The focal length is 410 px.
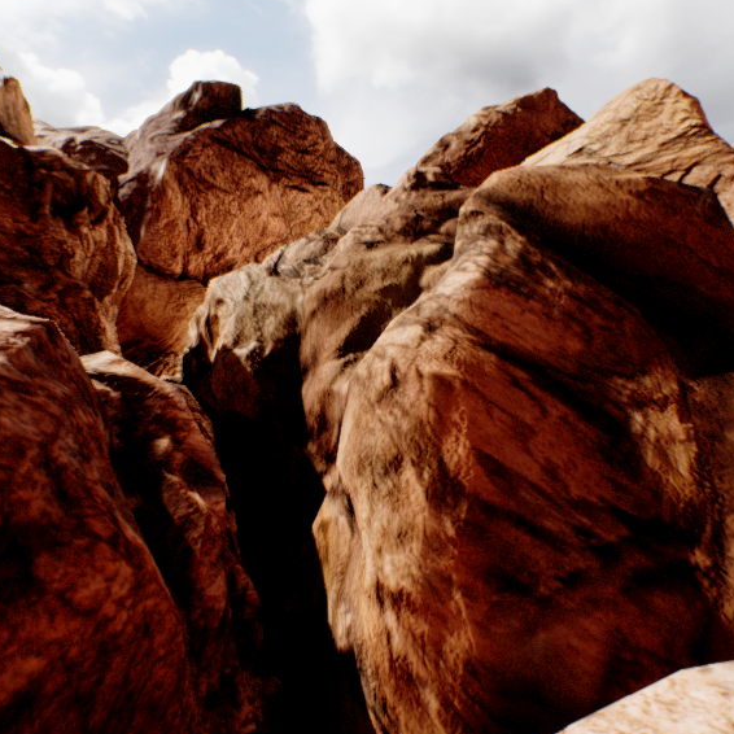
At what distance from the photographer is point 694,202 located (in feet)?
23.9

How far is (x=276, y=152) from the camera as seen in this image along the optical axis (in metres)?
30.6

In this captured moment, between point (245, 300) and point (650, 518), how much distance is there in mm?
9160

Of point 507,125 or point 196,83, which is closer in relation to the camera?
point 196,83

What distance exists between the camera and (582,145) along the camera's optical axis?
36130 mm

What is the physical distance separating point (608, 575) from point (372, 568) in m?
2.68

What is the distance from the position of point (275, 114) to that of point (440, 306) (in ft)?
105

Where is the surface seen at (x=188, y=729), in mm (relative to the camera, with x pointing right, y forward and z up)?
(-1501, 3393, -3058)

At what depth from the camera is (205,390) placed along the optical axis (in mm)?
10302

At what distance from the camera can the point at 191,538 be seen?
14.1 feet

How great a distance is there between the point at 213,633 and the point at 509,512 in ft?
11.0

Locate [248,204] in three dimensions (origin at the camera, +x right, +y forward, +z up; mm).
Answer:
(-7883, 27941, 10769)

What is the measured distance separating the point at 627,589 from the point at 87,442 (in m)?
5.62

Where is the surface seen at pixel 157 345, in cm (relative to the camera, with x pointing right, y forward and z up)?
(-1311, 2602, 130)

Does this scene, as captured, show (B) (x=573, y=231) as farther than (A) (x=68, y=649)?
Yes

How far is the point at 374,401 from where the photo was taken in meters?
5.37

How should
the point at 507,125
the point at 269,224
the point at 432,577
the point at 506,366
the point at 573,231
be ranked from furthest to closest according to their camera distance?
the point at 507,125
the point at 269,224
the point at 573,231
the point at 506,366
the point at 432,577

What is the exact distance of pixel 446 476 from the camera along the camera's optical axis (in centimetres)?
457

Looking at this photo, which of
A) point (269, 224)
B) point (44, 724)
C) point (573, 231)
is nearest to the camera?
point (44, 724)

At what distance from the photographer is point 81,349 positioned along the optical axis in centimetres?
911

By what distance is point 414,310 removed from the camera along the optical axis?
6.02m

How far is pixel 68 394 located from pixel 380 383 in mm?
3287
